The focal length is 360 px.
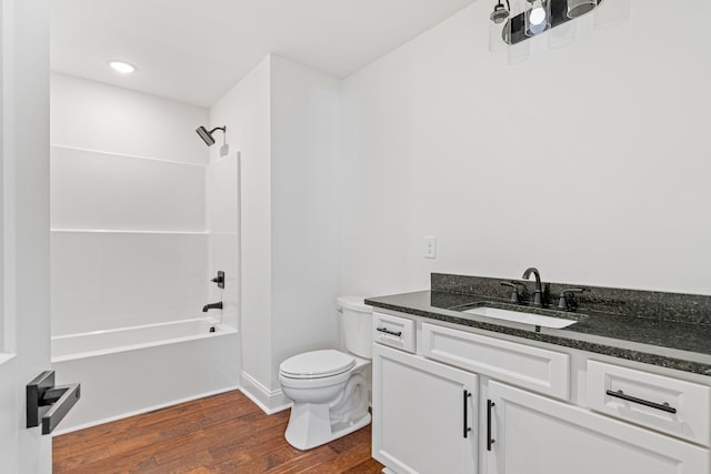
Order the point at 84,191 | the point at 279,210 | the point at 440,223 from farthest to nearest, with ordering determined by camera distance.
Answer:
the point at 84,191 → the point at 279,210 → the point at 440,223

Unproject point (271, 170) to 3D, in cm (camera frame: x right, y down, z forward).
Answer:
(-58, -46, 250)

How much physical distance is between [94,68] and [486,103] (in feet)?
9.48

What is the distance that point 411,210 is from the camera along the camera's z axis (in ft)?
7.55

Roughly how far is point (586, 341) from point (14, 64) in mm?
1426

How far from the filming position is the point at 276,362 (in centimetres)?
249

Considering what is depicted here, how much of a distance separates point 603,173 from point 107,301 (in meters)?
3.54

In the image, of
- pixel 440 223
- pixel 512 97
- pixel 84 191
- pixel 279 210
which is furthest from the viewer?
pixel 84 191

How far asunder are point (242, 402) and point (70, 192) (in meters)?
2.18

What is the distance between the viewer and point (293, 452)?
6.52 feet

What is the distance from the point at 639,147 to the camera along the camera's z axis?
1414 millimetres

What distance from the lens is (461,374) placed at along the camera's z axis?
138 cm

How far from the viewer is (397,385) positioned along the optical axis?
5.39 ft

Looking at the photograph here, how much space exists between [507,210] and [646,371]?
1006 millimetres

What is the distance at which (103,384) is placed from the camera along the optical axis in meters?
2.32

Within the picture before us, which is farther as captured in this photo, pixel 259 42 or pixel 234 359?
pixel 234 359

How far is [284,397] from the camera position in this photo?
2.51m

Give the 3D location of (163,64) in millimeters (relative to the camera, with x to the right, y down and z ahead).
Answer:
(-1438, -1292, 2711)

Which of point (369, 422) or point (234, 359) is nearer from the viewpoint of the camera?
point (369, 422)

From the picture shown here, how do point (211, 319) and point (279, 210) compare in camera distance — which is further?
point (211, 319)

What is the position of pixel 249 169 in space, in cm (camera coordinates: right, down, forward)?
(-82, -52, 279)

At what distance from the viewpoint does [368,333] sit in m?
2.29

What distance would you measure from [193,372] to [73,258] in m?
1.35
